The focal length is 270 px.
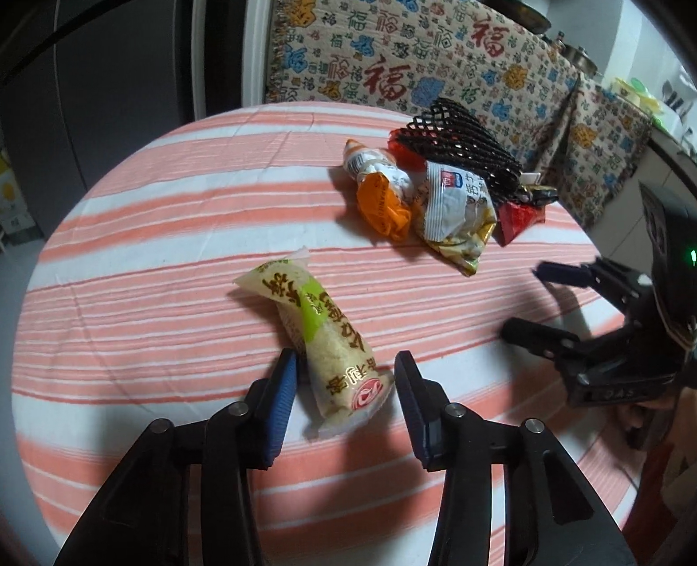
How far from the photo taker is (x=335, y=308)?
0.375ft

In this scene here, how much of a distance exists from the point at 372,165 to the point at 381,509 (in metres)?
0.20

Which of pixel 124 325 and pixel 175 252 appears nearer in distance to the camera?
pixel 124 325

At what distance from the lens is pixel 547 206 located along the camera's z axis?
1.046 ft

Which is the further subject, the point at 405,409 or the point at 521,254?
the point at 521,254

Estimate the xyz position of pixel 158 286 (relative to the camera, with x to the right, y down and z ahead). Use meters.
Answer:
(-0.106, 0.001, 0.126)

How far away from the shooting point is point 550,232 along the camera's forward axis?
0.27 meters

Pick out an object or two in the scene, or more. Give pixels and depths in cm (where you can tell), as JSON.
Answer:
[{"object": "round striped table", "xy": [147, 270], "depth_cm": 13.1}, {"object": "patterned cloth", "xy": [435, 61]}, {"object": "orange wrapper", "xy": [385, 207], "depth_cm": 15.9}, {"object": "red wrapper", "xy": [519, 218], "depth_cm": 20.3}, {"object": "black foam net", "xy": [462, 145]}, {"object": "dark fridge", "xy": [103, 97]}]

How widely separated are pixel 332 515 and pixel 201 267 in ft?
0.47

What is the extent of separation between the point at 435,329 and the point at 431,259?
0.183 feet

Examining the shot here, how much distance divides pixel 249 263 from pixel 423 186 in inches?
4.76

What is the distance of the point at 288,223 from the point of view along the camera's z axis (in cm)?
17.7

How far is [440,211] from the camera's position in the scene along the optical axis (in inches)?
6.35

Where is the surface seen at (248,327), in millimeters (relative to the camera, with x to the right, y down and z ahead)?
(-48, 21, 125)

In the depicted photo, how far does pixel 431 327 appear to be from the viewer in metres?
0.15

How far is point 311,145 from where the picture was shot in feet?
0.85

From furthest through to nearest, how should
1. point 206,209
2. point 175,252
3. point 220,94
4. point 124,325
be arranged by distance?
1. point 220,94
2. point 206,209
3. point 175,252
4. point 124,325

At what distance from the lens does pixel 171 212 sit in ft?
0.54
